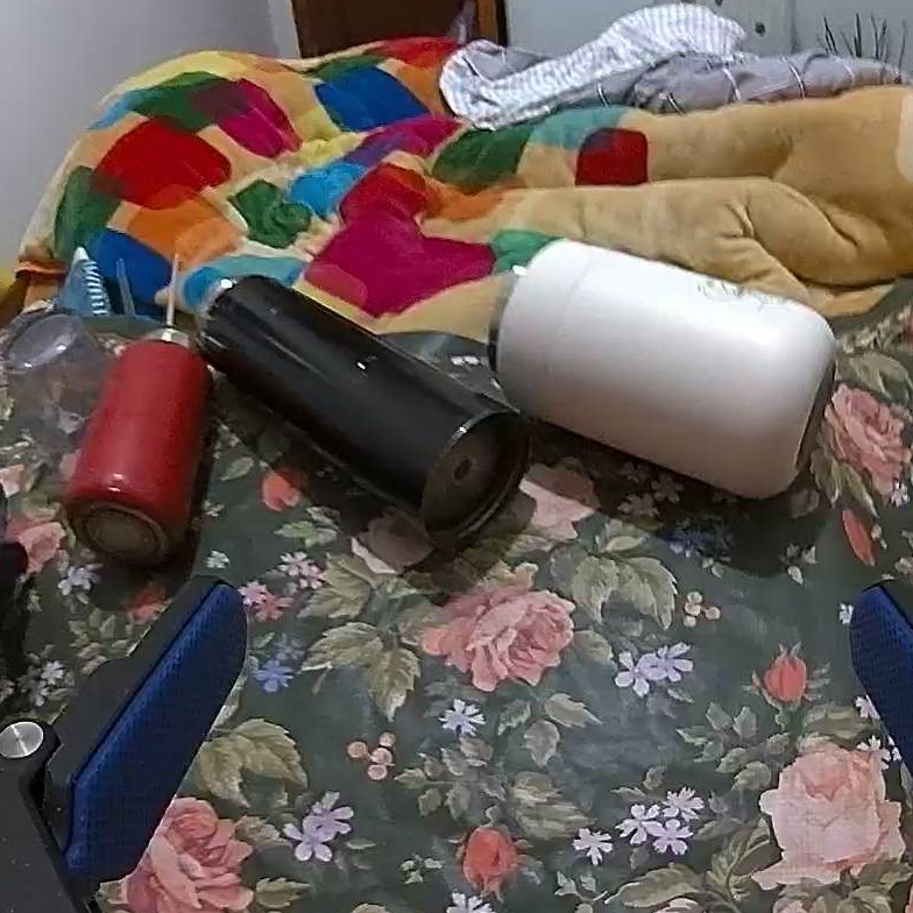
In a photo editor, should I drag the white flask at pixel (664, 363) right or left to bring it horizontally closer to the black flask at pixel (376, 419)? Left.
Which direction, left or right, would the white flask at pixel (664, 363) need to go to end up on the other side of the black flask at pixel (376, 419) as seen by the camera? Left.
